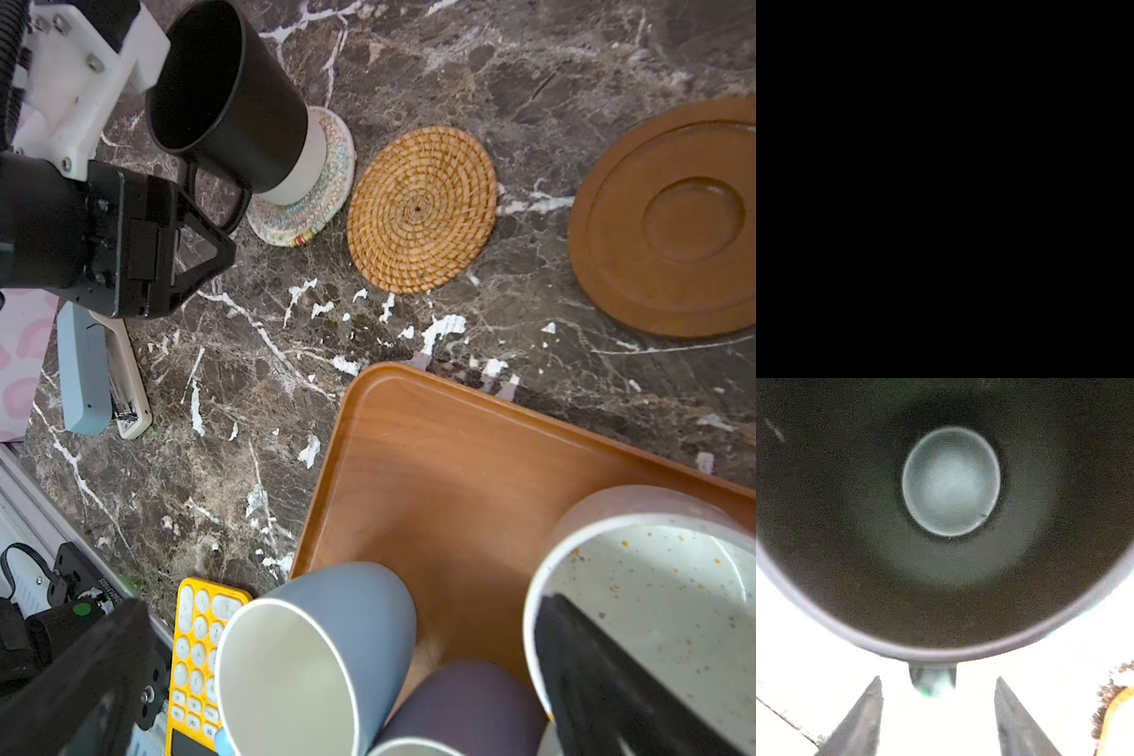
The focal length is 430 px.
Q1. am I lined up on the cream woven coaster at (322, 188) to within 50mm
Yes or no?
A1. no

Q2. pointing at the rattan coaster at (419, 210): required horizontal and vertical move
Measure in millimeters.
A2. Move the gripper 52mm right and 55mm up.

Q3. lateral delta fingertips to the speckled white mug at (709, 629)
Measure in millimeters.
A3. Best guess: 170mm right.

